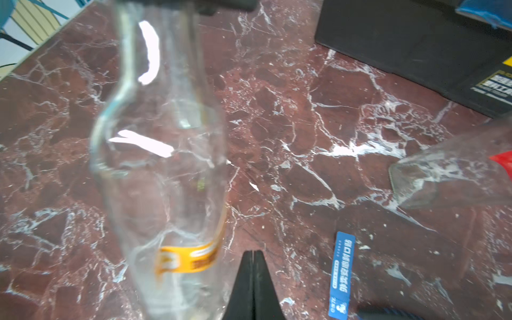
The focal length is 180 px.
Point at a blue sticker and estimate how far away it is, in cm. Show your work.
Location: (345, 240)
Opposite edges: (331, 274), (351, 276)
Size in the image = sqrt((351 - 331)^2 + (276 - 274)^2) = 20 px
True size: about 2.2 cm
Distance from the camera = focal length * true size / size in the image = 180 * 2.2 / 20 = 19.8 cm
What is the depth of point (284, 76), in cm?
28.6
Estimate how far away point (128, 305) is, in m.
0.203
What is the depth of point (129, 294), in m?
0.207
